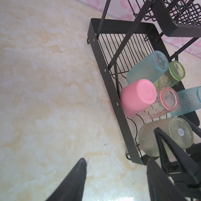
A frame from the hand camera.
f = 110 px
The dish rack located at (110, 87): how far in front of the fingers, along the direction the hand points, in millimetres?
I'd say 231 millimetres.
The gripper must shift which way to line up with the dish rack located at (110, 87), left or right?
Left.
